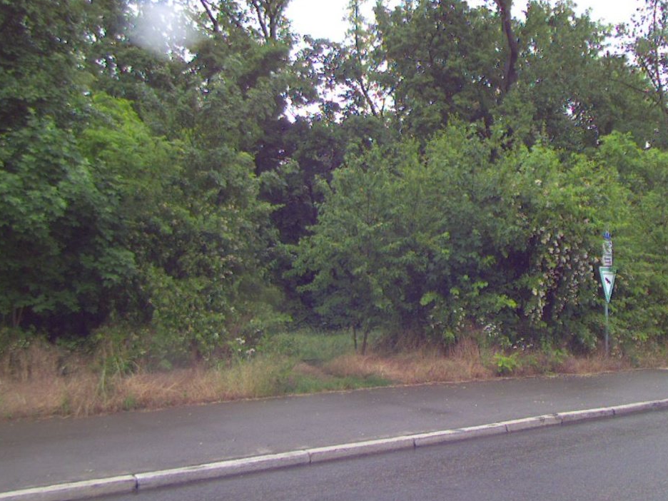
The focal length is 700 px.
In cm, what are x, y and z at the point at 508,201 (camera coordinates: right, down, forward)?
(347, -93, 1379)

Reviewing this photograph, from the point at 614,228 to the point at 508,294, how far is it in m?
3.50

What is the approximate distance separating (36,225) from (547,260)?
28.2ft

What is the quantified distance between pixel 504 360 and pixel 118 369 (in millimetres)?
6846

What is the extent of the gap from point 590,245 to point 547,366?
3.15 metres

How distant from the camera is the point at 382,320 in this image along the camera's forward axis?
44.8 ft

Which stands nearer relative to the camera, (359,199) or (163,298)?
(163,298)

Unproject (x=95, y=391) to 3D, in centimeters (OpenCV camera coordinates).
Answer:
(-328, 188, 989)

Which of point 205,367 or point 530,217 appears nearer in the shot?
point 205,367

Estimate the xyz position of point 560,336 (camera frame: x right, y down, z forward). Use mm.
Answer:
(4866, 1771, 14775)

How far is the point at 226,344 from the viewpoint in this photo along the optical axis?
41.0ft

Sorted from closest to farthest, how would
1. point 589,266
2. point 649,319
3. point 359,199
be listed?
1. point 359,199
2. point 589,266
3. point 649,319

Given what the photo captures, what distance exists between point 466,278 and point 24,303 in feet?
26.3

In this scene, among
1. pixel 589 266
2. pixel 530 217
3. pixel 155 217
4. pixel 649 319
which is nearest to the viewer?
pixel 155 217

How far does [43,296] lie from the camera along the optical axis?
1112 centimetres

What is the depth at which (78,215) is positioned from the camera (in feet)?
35.8

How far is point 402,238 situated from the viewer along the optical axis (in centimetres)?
1346

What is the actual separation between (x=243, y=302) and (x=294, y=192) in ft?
58.3

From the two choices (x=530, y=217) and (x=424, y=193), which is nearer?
(x=530, y=217)

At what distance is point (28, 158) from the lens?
10.3 m

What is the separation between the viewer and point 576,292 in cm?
1459

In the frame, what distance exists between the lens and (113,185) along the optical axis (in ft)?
38.7

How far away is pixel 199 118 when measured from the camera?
13.5 meters
